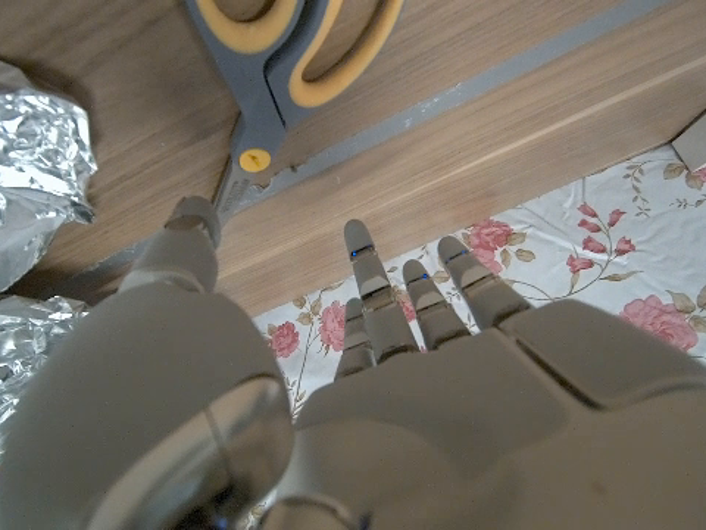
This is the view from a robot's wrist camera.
I need to know: is pixel [386, 233] nearer the camera than pixel [542, 205] is? Return JSON. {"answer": true}
Say the depth of pixel [78, 40]. Answer in meters. Return JSON. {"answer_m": 0.117}
Find the distance between pixel [686, 221] and the camera. Answer in meters. Return JSON. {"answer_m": 0.397}
